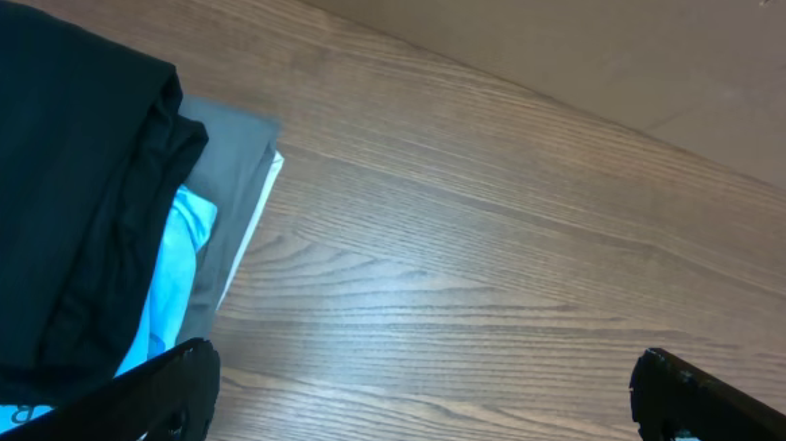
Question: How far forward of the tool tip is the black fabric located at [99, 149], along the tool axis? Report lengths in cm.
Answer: around 15.3 centimeters

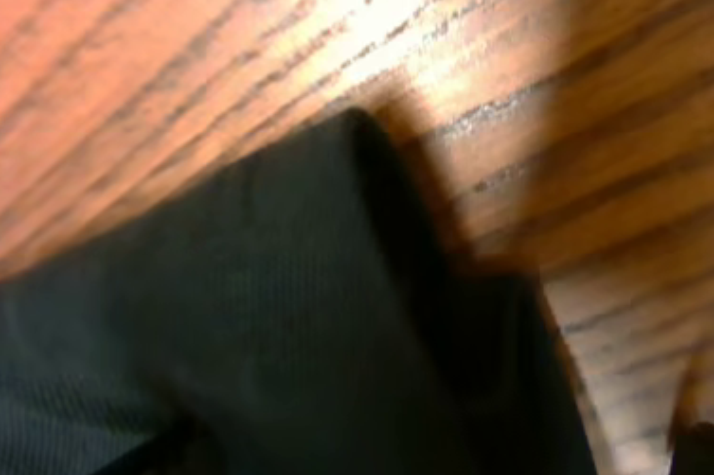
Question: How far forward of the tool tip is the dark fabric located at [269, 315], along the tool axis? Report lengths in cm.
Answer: around 0.9 centimeters

